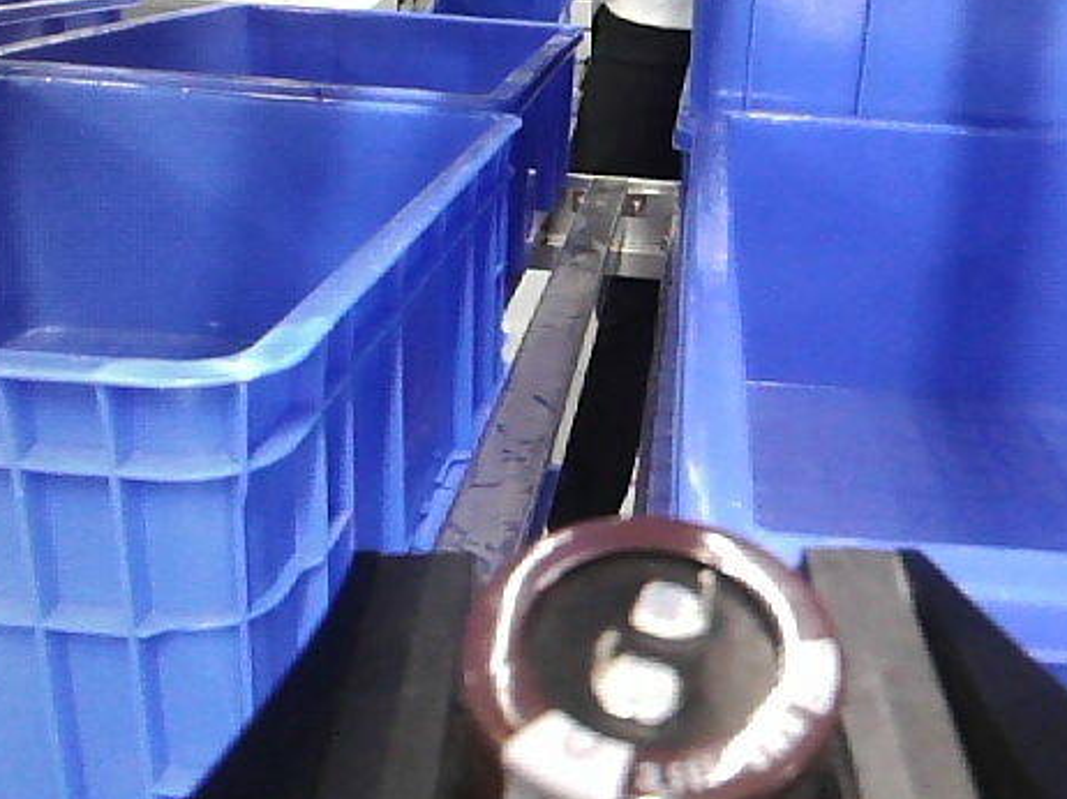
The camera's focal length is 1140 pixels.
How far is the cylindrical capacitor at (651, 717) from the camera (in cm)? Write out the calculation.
True size ~ 2.6 cm
Edges: (472, 717), (834, 717)
Size in the image = 834 - 472 = 362 px
Distance = focal length * true size / size in the image = 1140 * 2.6 / 362 = 8.2 cm
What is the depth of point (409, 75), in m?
1.021
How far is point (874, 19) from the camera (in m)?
0.632
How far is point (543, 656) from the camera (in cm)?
8.8
